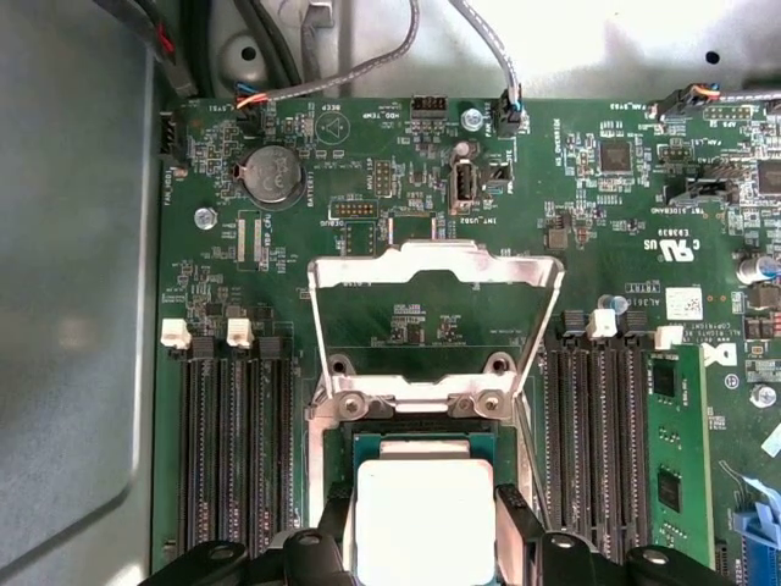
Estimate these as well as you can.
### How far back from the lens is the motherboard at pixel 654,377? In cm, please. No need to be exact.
16

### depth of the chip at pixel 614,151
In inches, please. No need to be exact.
7

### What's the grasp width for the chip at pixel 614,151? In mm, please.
11

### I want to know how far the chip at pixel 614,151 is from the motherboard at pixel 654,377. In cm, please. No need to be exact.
8

